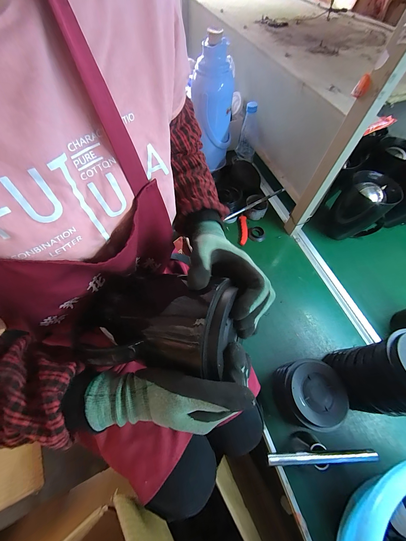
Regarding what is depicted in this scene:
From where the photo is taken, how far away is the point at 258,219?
72.8 cm

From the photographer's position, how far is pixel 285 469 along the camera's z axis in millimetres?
419

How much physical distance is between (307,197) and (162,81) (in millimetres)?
497

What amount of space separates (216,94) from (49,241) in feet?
2.271

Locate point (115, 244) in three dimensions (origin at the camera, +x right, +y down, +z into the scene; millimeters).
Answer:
(-101, -30, 251)

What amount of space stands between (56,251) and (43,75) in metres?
0.125

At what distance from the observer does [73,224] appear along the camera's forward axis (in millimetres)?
194

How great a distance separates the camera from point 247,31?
0.771 meters

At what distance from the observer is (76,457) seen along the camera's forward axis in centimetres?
93.2

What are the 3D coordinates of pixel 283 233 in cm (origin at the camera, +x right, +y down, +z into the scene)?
(27.0, -12.4, 72.7)

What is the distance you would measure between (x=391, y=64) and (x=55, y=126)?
508mm

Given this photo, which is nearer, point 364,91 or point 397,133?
point 364,91

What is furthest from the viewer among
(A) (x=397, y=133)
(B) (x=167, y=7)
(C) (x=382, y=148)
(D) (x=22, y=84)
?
(A) (x=397, y=133)

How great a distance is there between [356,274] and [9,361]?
2.888 ft

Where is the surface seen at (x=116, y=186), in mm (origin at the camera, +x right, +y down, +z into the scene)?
(-84, -82, 211)

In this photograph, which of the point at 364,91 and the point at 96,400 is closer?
the point at 96,400

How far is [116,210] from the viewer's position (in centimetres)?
22.0

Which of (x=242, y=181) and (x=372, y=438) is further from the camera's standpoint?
(x=242, y=181)

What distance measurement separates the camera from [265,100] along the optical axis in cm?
73.8

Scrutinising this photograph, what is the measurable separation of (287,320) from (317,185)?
355 millimetres

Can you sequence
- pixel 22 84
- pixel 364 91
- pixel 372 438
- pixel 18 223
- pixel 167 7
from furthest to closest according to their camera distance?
pixel 372 438
pixel 364 91
pixel 167 7
pixel 18 223
pixel 22 84

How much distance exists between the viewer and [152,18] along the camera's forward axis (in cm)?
19.1

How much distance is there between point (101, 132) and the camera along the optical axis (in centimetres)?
19.1
